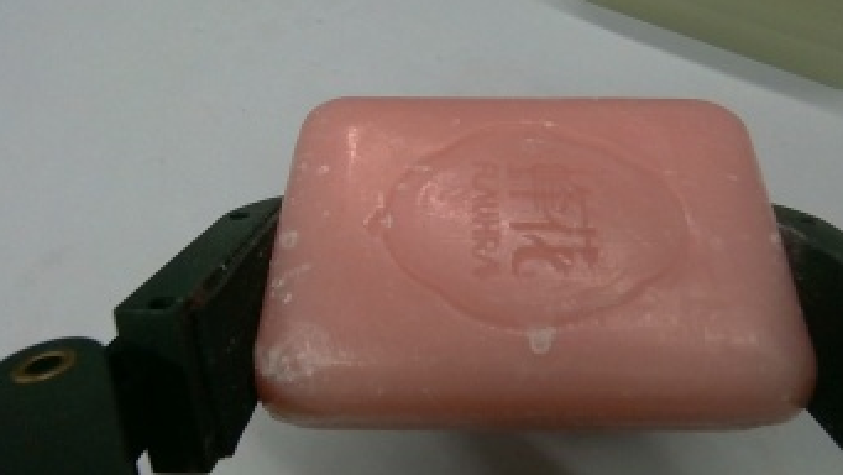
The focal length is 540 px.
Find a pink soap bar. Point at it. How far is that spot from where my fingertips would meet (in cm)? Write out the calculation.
Where the fingertips would meet: pixel (511, 238), depth ≈ 11.2 cm
Pink soap bar: pixel (530, 270), depth ≈ 7.2 cm
Forward = object depth − fingertip depth = 7.2 − 11.2 = -4.0 cm
Right of the fingertips ≈ -0.1 cm
Down from the fingertips ≈ 0.2 cm
Distance = √(forward² + right² + down²) = √((-4.0)² + (-0.1)² + 0.2²) = 4.0 cm
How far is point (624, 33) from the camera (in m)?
0.193
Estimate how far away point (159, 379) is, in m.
0.064
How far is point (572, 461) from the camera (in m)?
0.123
